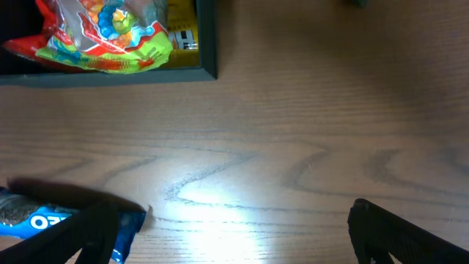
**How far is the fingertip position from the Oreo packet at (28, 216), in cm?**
roughly 27.7cm

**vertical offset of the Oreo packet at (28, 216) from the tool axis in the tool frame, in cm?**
11.8cm down

